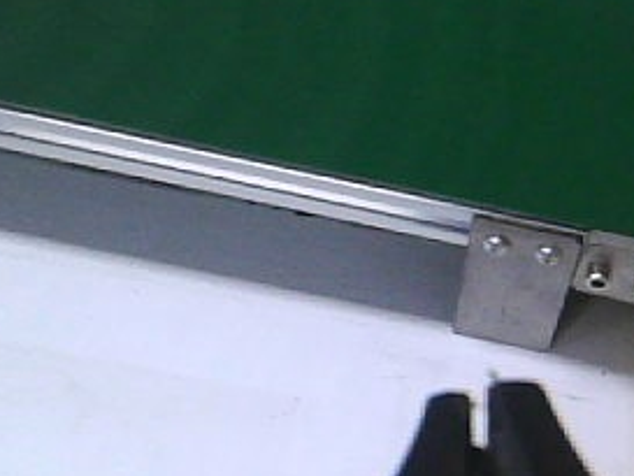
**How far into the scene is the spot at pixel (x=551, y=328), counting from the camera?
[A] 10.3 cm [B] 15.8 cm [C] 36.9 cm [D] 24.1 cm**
[C]

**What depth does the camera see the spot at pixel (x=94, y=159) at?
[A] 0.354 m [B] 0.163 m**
[A]

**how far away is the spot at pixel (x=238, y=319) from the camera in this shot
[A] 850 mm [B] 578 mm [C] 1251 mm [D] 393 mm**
[D]

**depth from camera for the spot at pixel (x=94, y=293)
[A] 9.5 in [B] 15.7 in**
[B]

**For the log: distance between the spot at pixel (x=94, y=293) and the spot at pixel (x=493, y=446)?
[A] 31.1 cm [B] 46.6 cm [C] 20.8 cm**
[A]

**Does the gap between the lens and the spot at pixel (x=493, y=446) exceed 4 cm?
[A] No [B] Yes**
[B]

